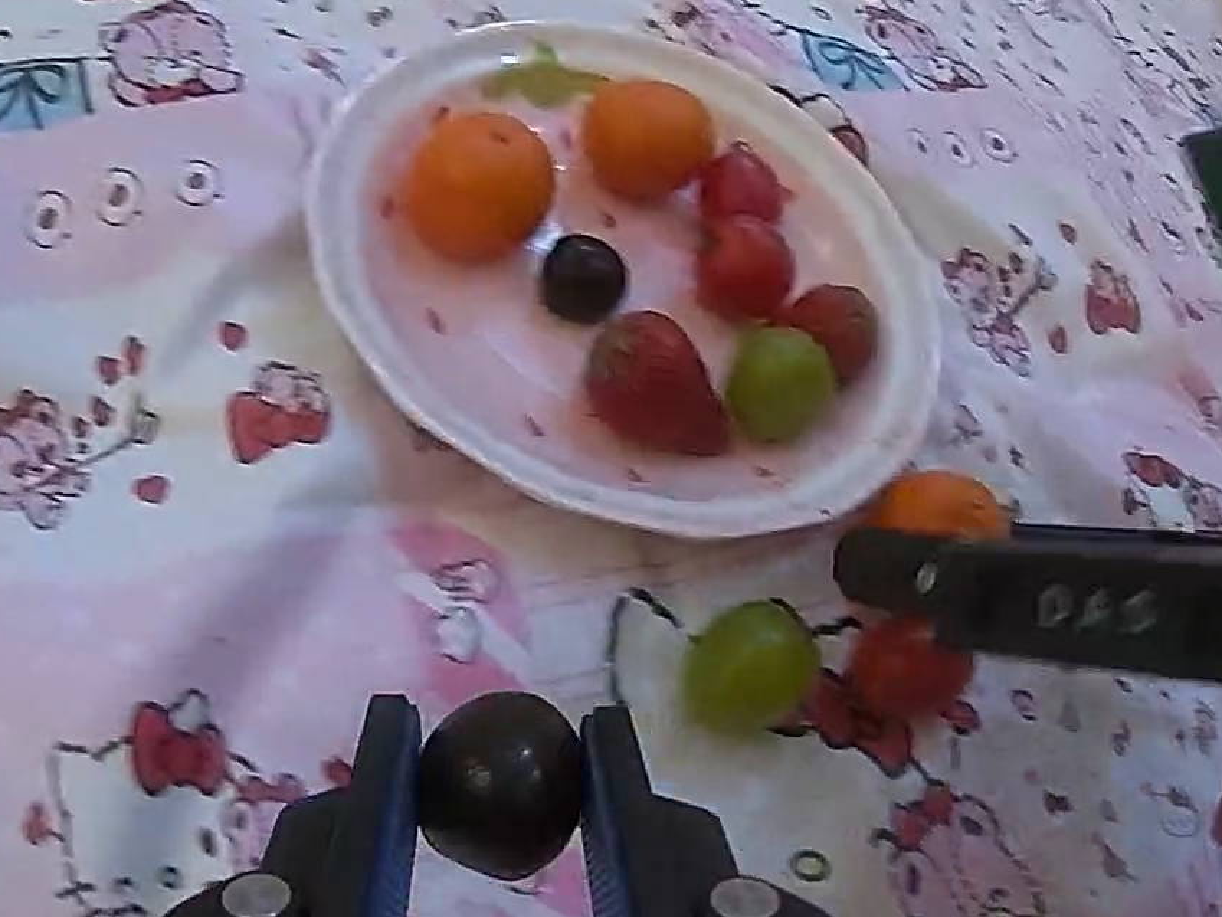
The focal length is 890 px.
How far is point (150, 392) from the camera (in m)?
0.220
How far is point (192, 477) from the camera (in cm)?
20.9
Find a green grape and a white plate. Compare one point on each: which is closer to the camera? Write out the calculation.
Green grape: at (750, 665), depth ≈ 19.8 cm
White plate: at (901, 390), depth ≈ 24.9 cm
Comparison: 19.8 < 24.9
Closer: green grape
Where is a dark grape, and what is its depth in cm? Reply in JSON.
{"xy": [498, 782], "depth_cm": 10.6}
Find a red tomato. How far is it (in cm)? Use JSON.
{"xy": [908, 665], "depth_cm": 20.8}
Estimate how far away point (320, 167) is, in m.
0.235
